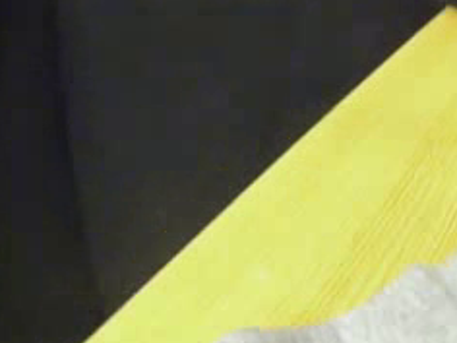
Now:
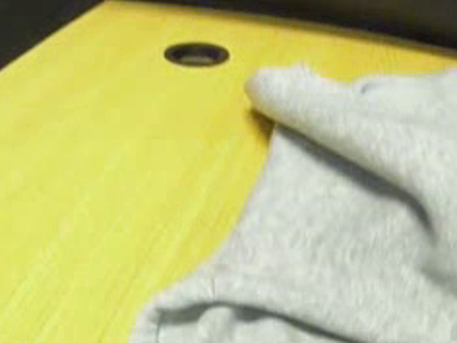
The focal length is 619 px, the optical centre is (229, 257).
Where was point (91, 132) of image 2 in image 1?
out of view
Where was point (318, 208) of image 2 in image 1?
out of view
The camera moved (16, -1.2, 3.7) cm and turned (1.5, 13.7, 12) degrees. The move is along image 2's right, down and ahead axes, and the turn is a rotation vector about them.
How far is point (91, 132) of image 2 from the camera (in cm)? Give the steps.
In image 1: out of view, so can't triangulate
Estimated depth ≈ 36.9 cm
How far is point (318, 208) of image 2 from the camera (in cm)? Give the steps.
In image 1: out of view, so can't triangulate
Estimated depth ≈ 28.1 cm
